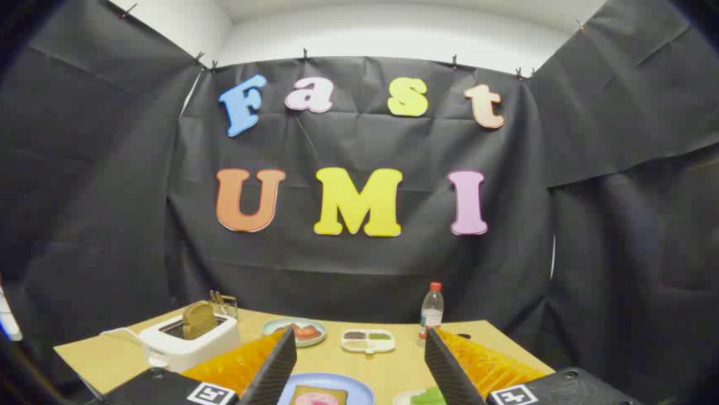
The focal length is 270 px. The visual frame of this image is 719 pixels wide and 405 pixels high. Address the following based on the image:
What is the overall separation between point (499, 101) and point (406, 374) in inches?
54.34

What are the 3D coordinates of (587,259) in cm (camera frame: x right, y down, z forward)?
(89.3, 24.4, 74.1)

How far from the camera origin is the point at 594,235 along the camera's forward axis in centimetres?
72.8

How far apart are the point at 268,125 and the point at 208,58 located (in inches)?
33.58

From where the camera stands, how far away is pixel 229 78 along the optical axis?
3.884ft

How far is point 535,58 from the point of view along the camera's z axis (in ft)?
3.985

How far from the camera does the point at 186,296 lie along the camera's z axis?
38.65 inches

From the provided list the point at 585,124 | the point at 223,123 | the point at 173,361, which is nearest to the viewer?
the point at 173,361

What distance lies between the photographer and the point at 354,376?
50.9 cm

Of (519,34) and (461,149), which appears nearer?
(461,149)

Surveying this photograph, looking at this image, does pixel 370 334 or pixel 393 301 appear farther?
pixel 393 301

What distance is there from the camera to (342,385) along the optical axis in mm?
421

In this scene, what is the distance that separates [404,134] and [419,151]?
0.113m

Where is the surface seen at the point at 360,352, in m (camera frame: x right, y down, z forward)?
(-0.002, 0.482, 0.644)

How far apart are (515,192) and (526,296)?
54.9 centimetres

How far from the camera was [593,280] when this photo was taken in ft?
2.238

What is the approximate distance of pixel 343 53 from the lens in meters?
1.269

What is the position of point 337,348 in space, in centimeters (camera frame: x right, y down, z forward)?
(-6.9, 48.1, 66.6)

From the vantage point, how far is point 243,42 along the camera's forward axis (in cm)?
135.6

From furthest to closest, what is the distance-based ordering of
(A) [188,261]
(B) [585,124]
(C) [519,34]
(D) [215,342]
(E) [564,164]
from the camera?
1. (C) [519,34]
2. (A) [188,261]
3. (E) [564,164]
4. (B) [585,124]
5. (D) [215,342]

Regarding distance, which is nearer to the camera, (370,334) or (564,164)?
(370,334)

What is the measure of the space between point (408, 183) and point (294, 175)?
483 mm

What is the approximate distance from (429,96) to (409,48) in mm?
434
